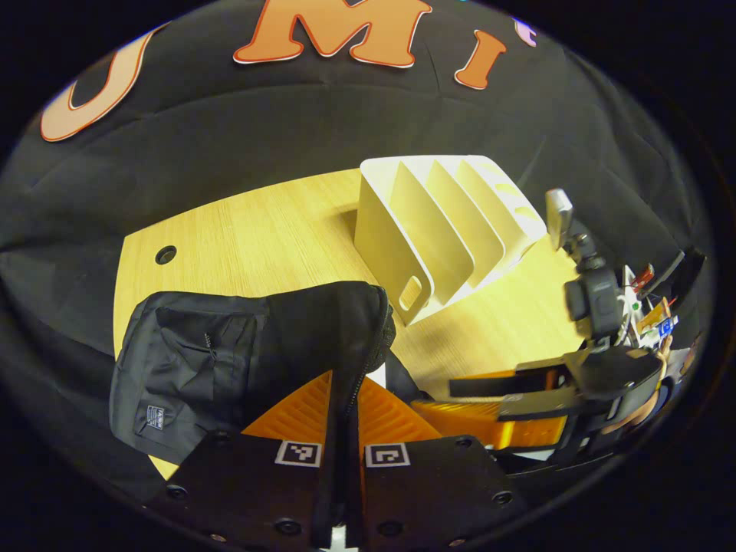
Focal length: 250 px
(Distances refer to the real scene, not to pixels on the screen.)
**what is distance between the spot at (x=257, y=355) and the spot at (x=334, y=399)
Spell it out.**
nineteen centimetres

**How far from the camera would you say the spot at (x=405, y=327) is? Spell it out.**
thirty-nine centimetres

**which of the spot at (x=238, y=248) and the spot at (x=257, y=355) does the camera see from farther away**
the spot at (x=238, y=248)

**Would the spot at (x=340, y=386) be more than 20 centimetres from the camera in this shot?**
no

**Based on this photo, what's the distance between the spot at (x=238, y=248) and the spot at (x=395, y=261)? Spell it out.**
thirty centimetres

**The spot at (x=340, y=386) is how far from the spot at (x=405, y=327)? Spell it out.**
twenty-nine centimetres

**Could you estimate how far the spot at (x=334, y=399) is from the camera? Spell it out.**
ten centimetres

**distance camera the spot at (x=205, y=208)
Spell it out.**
forty-eight centimetres

